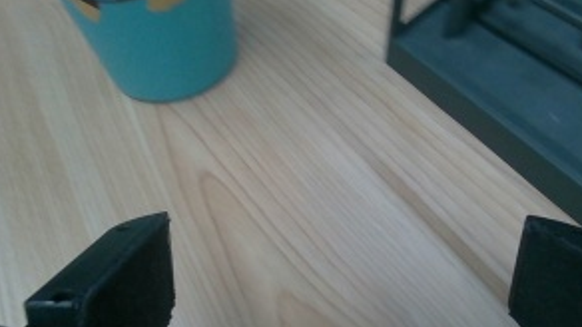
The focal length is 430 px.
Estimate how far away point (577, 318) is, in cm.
7.5
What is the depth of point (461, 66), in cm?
16.7
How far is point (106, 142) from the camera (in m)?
0.181
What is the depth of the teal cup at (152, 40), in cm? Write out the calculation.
Actual size: about 6.0 cm
Opposite edges: (88, 40), (236, 40)
Size in the image = 236 - 88 = 148 px
Distance from the camera = focal length * actual size / size in the image = 430 * 6.0 / 148 = 17.4 cm
